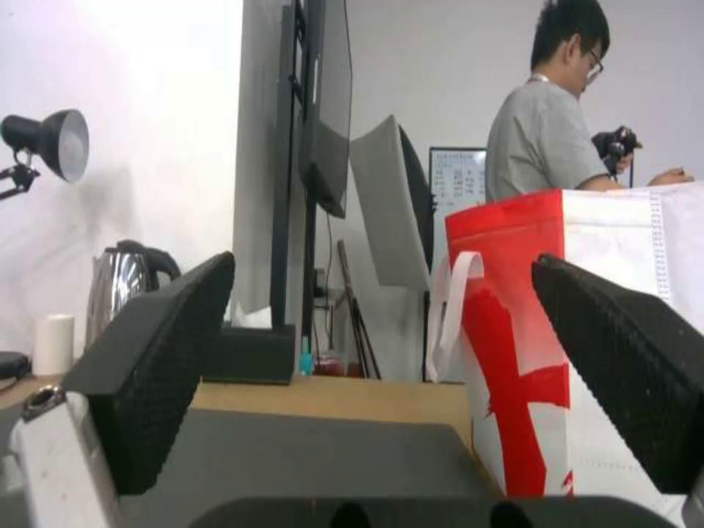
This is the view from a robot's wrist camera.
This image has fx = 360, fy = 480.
The bag at (528,309) and the spot at pixel (415,434) sit about 33 cm from each other.
Going straight from the spot at pixel (428,70) to the spot at pixel (375,391) covers 266 cm.
Measured in 3D, the distance from the spot at pixel (652,23) to the spot at pixel (416,264) is 260 cm.
